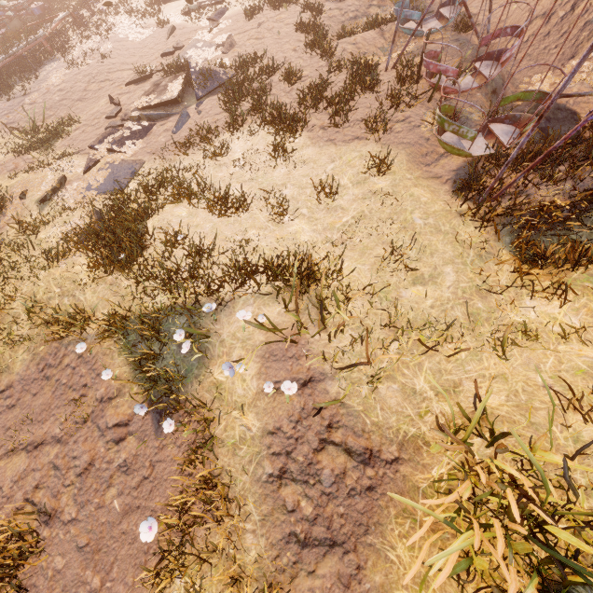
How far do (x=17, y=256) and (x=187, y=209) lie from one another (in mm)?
4601

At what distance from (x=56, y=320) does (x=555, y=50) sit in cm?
1482

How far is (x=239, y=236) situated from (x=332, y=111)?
15.3 feet

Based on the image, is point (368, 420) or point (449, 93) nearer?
point (368, 420)

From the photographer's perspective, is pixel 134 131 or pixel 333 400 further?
pixel 134 131

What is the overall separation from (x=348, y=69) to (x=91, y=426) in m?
11.1

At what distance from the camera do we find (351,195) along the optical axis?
706 cm

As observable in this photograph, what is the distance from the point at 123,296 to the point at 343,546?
5756mm

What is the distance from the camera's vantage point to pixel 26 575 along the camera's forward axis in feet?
14.3

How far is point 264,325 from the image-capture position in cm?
477

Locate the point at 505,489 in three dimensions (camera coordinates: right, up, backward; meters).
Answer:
(2.14, -1.98, -3.05)

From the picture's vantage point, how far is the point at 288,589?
384cm

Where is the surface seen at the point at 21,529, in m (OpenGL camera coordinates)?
(-4.12, -3.50, -4.48)

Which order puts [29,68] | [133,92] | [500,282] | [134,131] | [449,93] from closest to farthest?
1. [500,282]
2. [449,93]
3. [134,131]
4. [133,92]
5. [29,68]

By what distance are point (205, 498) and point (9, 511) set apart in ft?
12.0

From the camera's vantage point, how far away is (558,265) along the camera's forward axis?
549 cm

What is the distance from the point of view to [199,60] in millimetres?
12060

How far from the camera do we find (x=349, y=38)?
34.6 ft

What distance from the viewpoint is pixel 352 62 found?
9.51 metres

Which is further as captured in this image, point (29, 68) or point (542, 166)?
point (29, 68)

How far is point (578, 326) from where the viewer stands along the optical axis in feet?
14.7

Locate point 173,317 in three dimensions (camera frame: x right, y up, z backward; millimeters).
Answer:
(-2320, -400, -5649)

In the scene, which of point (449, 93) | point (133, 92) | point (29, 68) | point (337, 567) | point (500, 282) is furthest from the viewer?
point (29, 68)
